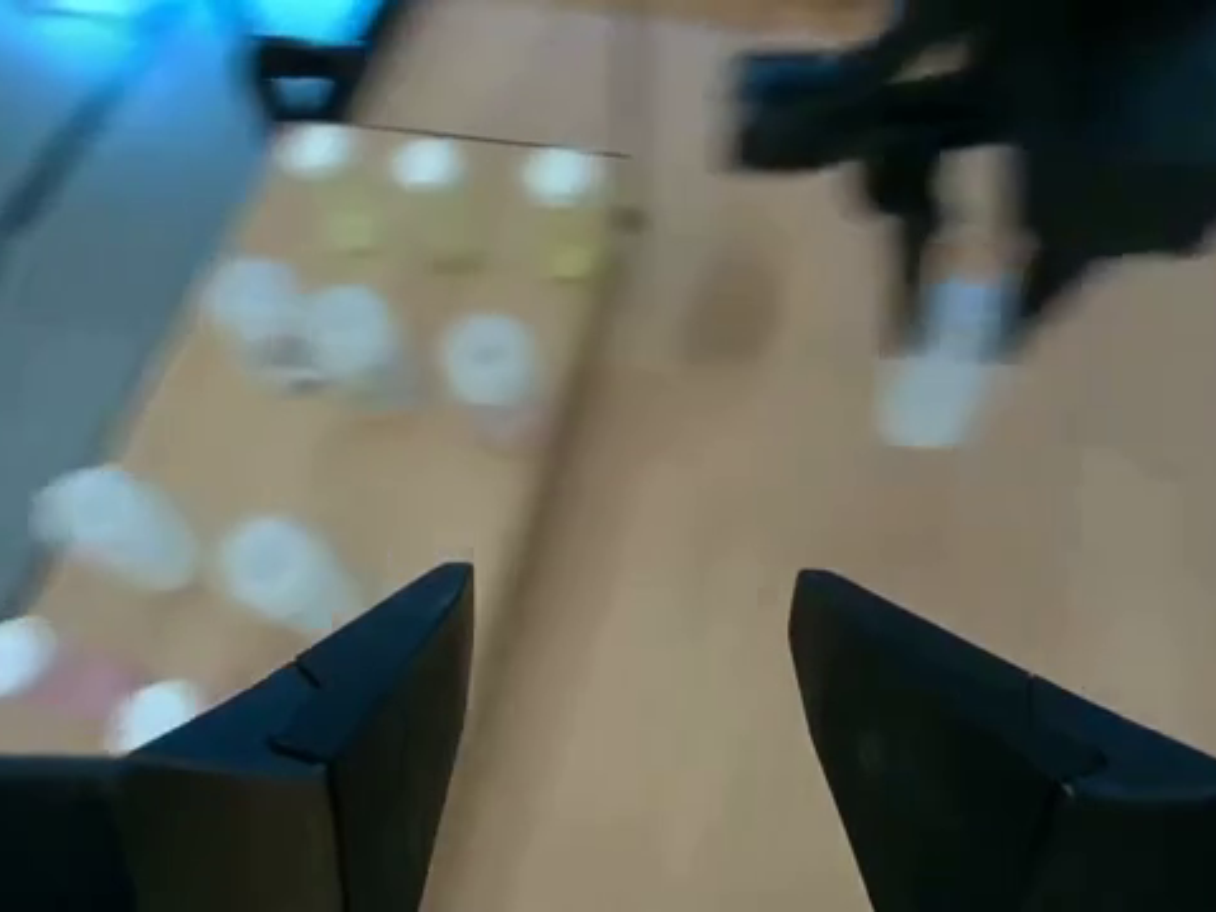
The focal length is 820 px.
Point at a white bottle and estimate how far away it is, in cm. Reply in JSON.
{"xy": [107, 520], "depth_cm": 29.8}
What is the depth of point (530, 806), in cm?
33.9
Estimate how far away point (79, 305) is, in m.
1.655
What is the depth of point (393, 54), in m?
0.548
